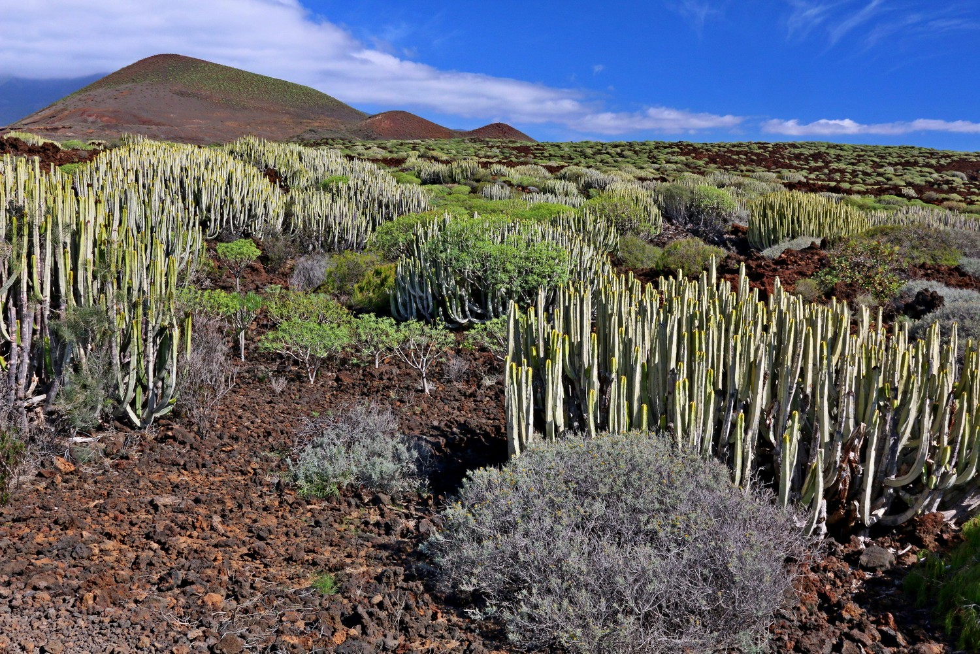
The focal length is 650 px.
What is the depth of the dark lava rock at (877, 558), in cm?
349.0
